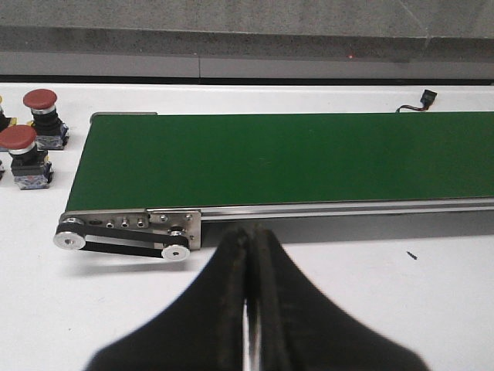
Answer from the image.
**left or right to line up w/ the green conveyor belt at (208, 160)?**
Hmm, left.

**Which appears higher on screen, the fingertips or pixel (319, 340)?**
In the photo, the fingertips appear higher than pixel (319, 340).

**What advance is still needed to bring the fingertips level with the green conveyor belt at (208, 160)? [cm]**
30.6 centimeters or so.

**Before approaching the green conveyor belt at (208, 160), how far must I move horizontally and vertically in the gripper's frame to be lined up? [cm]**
Move the gripper 3.9 centimeters left and 6.8 centimeters down.

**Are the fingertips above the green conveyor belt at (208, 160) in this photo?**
No.

